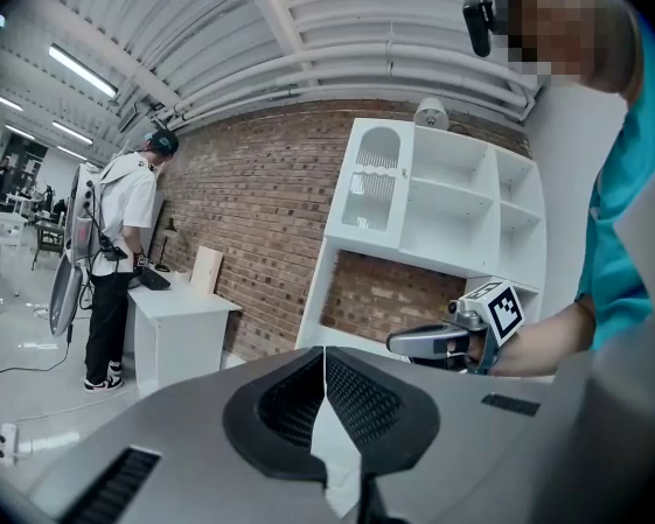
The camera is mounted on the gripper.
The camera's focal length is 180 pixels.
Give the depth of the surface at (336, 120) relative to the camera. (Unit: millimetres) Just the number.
1170
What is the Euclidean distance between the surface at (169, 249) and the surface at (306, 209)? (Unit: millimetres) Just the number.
1556
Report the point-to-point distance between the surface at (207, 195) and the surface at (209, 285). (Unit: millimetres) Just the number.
879
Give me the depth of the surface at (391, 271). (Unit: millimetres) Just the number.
941
